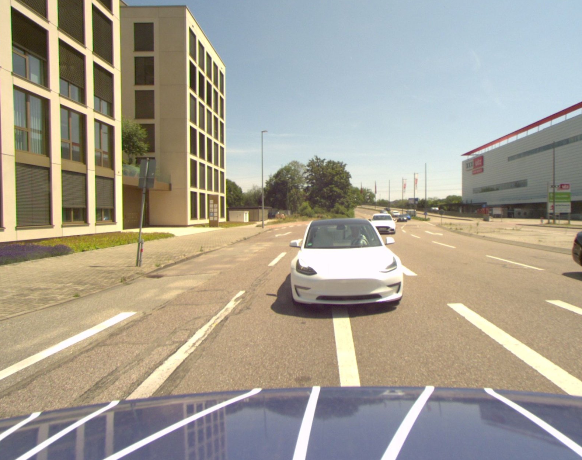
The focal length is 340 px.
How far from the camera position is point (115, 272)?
1093cm

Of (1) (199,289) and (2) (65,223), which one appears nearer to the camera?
(1) (199,289)

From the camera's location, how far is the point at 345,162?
7852 cm

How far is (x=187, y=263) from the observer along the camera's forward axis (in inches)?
518

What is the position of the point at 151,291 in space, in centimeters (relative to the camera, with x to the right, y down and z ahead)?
(-332, 149, 851)

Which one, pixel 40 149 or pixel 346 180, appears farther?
pixel 346 180

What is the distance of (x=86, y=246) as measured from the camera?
16007 millimetres

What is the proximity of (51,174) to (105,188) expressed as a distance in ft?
14.9

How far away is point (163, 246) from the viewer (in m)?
18.3

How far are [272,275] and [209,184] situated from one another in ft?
117

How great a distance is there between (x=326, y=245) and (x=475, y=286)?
3.34 m

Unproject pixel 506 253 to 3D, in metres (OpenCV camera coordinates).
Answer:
(8.39, 0.90, 12.33)

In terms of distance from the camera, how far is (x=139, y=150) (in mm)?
34210

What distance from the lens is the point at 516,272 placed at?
27.6 ft

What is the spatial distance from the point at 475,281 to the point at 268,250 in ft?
33.2

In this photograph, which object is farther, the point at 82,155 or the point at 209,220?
the point at 209,220

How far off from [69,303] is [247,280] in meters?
3.82

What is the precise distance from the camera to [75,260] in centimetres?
1318

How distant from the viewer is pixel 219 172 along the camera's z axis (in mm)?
46713

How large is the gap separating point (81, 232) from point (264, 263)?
46.5ft

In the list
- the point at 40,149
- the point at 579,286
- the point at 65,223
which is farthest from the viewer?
the point at 65,223

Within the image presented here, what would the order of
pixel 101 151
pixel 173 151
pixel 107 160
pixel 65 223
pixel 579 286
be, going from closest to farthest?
pixel 579 286 → pixel 65 223 → pixel 101 151 → pixel 107 160 → pixel 173 151

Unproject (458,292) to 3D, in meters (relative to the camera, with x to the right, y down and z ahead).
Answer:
(3.40, 1.25, 6.51)
